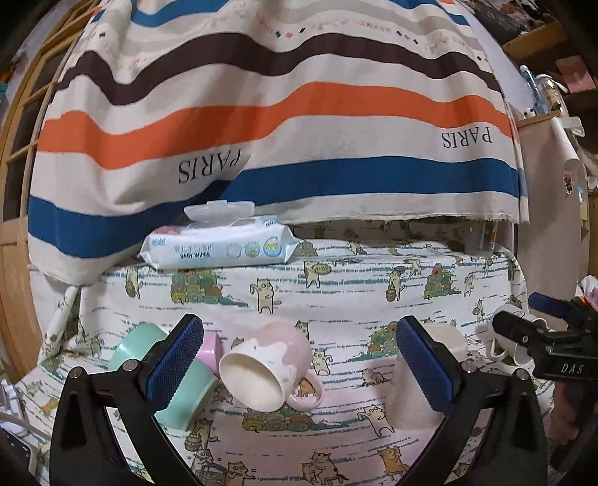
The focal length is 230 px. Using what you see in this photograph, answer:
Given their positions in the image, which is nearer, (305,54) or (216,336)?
(216,336)

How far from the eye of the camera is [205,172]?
31.6 centimetres

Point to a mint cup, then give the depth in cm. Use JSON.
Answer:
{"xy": [192, 394], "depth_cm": 15.4}

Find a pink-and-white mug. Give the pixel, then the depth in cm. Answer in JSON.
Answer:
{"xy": [267, 365], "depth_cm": 19.9}

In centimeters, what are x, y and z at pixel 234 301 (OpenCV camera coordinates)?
(-8.7, 7.2, 30.4)

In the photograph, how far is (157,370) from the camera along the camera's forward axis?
6.6 centimetres

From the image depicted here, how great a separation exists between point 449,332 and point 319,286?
0.601ft

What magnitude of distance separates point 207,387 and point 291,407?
0.351 ft

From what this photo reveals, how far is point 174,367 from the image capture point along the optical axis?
79mm

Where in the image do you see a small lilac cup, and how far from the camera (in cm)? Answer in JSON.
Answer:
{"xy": [211, 350], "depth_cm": 24.9}

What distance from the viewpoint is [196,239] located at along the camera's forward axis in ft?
0.891

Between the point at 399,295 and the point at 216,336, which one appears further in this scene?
the point at 399,295

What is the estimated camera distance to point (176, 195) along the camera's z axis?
0.296 metres

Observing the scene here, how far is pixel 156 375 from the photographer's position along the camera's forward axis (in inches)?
2.51

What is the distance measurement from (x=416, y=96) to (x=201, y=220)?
1.511ft

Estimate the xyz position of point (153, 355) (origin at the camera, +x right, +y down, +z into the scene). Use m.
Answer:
(-0.059, 0.043, 0.073)

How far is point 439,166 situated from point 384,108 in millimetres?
158

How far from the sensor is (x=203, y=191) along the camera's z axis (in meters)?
0.346

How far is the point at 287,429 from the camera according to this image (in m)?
0.185

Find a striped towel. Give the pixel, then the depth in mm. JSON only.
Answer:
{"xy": [280, 112], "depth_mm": 337}

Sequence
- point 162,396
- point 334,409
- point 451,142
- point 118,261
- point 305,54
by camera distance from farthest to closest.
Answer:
point 451,142
point 305,54
point 118,261
point 334,409
point 162,396
